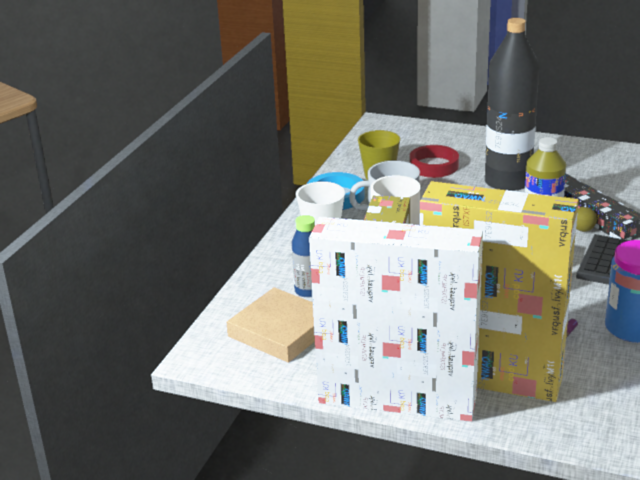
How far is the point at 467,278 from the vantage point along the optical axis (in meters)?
1.328

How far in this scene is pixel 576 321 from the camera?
160.8 cm

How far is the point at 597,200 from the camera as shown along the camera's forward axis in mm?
1870

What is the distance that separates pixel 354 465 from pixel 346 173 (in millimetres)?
673

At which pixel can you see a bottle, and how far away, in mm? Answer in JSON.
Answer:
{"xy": [546, 170], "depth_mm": 1841}

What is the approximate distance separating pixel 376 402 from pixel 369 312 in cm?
14.7

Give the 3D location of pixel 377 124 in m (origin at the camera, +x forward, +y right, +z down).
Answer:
(2.269, 0.121, -0.243)

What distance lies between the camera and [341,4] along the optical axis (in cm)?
307.4

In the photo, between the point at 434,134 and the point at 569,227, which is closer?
the point at 569,227

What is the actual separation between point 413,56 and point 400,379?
10.124ft

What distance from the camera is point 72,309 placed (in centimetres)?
174.0

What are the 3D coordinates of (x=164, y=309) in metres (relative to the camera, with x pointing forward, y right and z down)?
(2.048, -0.295, 0.132)

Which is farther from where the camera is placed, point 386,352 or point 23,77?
point 23,77

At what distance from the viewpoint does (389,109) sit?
392.0 cm

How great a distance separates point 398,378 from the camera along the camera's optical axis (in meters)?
1.432

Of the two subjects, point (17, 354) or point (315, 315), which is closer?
point (315, 315)

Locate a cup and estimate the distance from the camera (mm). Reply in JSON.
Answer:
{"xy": [378, 148], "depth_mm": 1994}

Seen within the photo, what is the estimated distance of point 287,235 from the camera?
6.189 feet

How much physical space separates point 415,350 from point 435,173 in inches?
27.73
